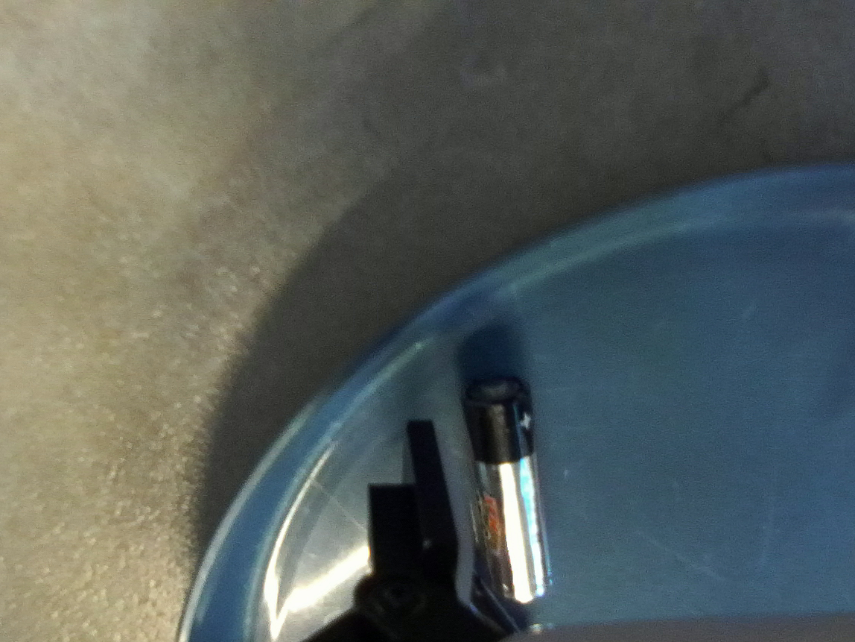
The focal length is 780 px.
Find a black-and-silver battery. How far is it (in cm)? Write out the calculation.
Pixel: (511, 499)
Edges: (479, 494), (535, 488)
Size in the image = √((535 - 479)² + (494 - 488)²) = 56 px
Physical size ≈ 1.2 cm
Depth = focal length · physical size / size in the image = 780 · 1.2 / 56 = 16.7 cm
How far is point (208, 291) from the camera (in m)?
0.156
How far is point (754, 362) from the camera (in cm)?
16.7
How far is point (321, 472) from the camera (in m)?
0.168
